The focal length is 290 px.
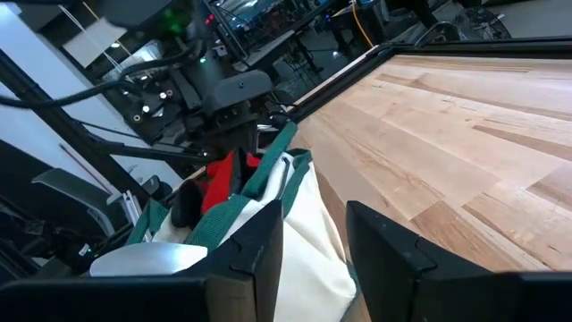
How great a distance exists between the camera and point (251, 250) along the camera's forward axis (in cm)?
6.7

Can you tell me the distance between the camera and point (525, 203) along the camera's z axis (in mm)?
245

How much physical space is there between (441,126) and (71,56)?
12.844ft

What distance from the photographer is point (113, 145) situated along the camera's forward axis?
0.677m

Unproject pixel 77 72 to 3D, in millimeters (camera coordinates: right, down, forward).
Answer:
(-2332, -994, 3134)

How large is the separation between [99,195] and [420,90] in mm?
2379

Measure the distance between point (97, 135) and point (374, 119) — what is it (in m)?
0.624

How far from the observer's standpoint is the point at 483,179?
0.938ft

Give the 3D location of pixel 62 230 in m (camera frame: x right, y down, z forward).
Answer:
(-0.594, 0.172, 0.746)

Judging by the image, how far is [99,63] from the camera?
3227 millimetres

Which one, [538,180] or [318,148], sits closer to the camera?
[538,180]

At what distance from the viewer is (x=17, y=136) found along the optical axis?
9.909ft

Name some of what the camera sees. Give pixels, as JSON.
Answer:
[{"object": "silver blade", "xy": [153, 255]}]

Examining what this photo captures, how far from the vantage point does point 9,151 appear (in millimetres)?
2309

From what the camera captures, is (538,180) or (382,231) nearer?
(382,231)

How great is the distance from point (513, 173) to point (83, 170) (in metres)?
4.088

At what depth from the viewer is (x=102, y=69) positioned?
3.253 m

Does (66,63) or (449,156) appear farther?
(66,63)
